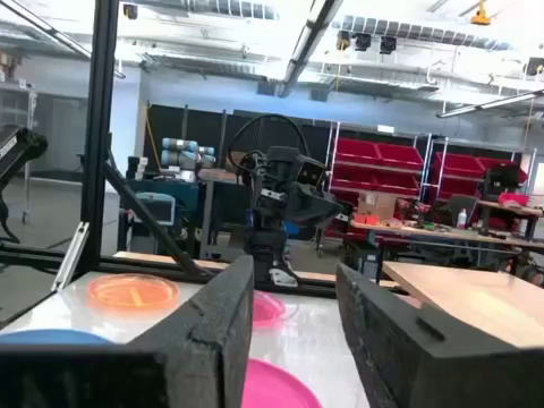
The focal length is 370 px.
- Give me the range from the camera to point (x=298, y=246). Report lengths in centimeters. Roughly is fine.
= 405
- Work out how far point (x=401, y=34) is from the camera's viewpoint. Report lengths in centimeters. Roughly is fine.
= 378
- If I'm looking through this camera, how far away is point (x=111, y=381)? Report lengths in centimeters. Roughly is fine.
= 4
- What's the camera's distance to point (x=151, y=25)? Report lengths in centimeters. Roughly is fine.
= 410
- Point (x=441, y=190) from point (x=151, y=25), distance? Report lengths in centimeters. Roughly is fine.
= 370
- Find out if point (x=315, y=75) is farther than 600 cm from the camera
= No
